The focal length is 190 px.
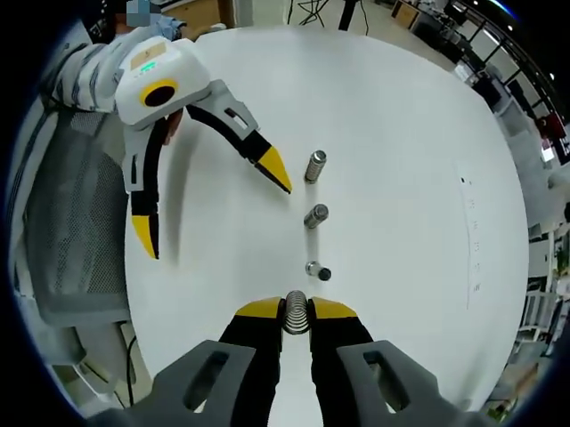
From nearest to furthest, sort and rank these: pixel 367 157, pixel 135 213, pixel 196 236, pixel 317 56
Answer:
pixel 135 213, pixel 196 236, pixel 367 157, pixel 317 56

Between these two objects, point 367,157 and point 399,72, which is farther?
point 399,72

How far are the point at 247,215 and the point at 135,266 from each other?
0.179 meters

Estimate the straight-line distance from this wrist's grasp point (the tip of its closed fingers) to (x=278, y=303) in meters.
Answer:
0.031

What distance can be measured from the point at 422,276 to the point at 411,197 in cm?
11.6

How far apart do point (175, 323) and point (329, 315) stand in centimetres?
21.0

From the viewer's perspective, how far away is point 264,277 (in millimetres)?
199

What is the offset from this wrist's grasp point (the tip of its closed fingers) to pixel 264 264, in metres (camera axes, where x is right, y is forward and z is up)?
(-0.036, 0.077, 0.009)

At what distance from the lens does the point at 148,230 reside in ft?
0.463

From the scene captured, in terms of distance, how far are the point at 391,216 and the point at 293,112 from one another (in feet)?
0.653

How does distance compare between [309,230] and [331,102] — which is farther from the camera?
[331,102]

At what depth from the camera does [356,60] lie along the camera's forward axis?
290mm

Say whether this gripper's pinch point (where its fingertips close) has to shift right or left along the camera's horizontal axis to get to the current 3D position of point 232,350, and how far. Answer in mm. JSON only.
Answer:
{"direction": "left", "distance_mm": 26}

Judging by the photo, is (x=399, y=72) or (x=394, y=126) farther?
(x=399, y=72)

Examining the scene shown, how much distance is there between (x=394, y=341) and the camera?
0.194 m

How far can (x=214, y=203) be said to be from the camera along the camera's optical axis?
210 mm

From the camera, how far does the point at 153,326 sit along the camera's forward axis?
0.172 m

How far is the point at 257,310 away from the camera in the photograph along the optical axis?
8.9 cm

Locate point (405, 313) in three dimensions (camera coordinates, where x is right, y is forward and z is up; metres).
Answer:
(0.156, 0.202, -0.134)

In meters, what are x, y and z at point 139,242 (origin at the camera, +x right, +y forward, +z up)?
(-0.208, 0.192, -0.034)

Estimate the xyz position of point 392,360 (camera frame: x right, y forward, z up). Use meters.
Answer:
(0.033, 0.043, -0.048)

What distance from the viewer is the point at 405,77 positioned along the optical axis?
299 mm

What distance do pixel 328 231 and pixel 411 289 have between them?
14.7 cm

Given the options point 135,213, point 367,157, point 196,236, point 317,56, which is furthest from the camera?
point 317,56

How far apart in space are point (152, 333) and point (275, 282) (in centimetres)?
19.9

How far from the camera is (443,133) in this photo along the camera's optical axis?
0.894 ft

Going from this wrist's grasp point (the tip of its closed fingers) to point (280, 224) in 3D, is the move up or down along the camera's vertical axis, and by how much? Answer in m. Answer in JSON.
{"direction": "up", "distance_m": 0.054}
